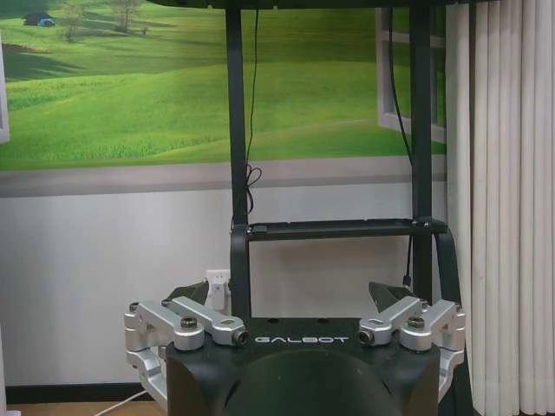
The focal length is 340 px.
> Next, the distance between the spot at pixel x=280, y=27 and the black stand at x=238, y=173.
Best guess: 19.3 in.
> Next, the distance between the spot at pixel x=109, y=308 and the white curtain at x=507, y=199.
Best guess: 49.2 in.
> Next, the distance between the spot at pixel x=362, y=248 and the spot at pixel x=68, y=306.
Best guess: 38.6 in.
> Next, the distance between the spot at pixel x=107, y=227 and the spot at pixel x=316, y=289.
Best guess: 27.9 in.
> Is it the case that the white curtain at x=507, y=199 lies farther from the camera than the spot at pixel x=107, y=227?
No.
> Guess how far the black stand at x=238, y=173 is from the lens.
The depth is 36.9 in.
